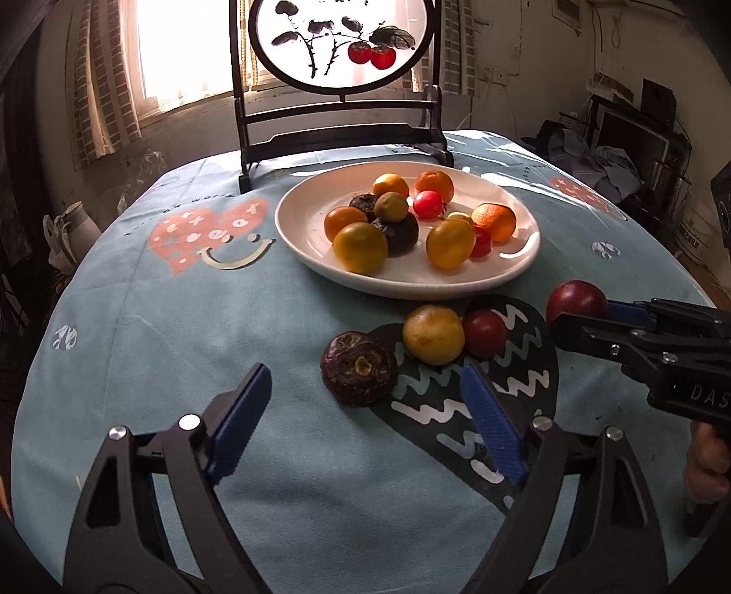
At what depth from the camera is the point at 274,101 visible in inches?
32.46

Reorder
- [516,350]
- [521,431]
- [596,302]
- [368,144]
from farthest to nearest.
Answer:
[368,144]
[516,350]
[596,302]
[521,431]

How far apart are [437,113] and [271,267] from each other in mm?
406

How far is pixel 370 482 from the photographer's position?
0.115 meters

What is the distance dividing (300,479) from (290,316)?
0.367 feet

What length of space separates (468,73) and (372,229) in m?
0.998

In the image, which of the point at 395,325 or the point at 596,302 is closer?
the point at 596,302

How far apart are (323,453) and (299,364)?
5.9 cm

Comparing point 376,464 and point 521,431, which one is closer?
point 521,431

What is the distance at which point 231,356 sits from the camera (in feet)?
0.547

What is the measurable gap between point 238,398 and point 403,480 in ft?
0.302

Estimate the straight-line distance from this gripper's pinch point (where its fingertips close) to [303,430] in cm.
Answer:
5.3

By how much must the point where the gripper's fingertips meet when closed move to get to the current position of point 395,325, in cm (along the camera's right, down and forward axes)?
(2.0, -1.1, 5.7)

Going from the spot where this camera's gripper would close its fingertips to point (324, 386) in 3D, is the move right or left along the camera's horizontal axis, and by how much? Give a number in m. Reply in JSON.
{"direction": "left", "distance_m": 0.024}

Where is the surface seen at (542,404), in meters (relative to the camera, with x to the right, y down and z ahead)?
(0.111, 0.072, 0.140)

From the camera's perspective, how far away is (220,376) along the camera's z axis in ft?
0.511

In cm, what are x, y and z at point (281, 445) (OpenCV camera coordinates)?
(-4.5, 8.3, 12.8)

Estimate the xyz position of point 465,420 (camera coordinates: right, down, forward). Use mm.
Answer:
(56, 74, 139)

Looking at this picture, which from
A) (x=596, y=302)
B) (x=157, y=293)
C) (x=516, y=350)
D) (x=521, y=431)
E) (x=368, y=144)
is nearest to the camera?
(x=521, y=431)

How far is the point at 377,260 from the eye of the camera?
206 millimetres

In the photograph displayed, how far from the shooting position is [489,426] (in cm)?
8.0

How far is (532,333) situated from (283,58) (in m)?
0.504

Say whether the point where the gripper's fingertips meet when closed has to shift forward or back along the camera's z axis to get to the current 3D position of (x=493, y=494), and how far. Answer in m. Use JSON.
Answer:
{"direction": "back", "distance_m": 0.026}

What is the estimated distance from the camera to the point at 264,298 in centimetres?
20.7

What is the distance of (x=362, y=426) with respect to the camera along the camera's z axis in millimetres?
139

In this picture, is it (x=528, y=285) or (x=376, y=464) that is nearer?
(x=376, y=464)

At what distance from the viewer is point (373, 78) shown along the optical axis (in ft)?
1.198
